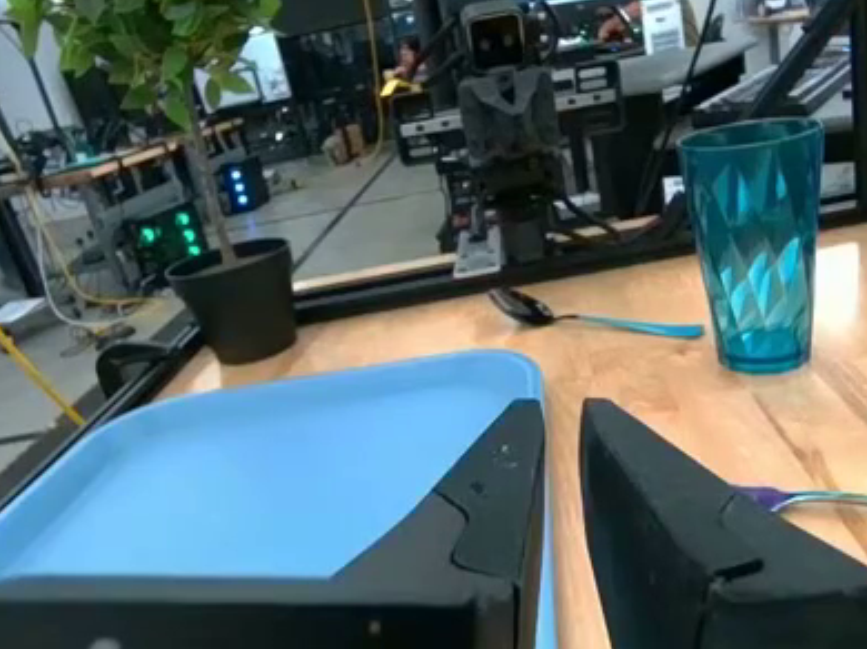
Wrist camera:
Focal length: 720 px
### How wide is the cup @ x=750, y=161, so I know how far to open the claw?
2.8 inches.

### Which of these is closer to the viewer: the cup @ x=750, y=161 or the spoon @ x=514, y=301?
The cup.

